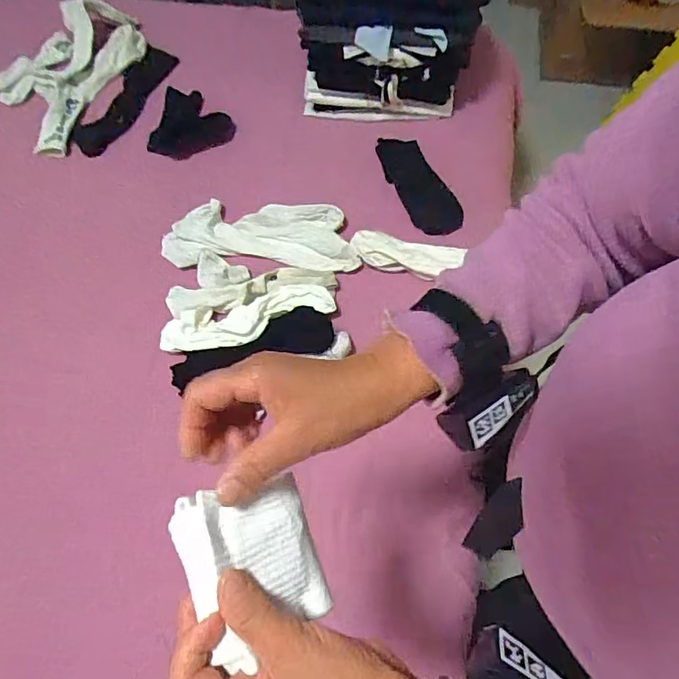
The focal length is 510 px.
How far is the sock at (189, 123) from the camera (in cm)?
94.3
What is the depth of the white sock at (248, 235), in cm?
85.3
